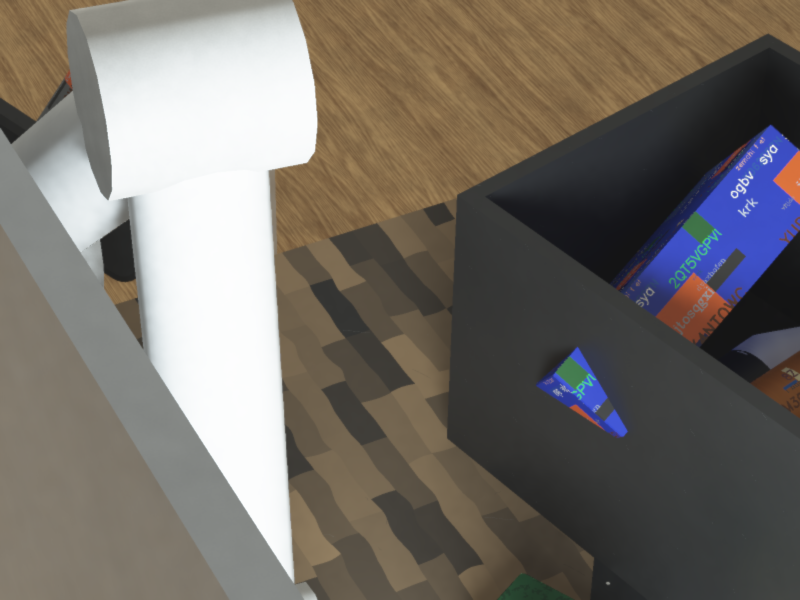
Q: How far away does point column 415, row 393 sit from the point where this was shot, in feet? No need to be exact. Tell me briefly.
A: 5 ft, roughly.
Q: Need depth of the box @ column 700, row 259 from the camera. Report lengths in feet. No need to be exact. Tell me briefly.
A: Around 5 ft.
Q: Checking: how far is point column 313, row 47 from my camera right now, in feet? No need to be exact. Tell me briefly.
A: Somewhere near 12 ft.
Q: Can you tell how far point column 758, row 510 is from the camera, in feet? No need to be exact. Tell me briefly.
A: Roughly 4 ft from the viewpoint.
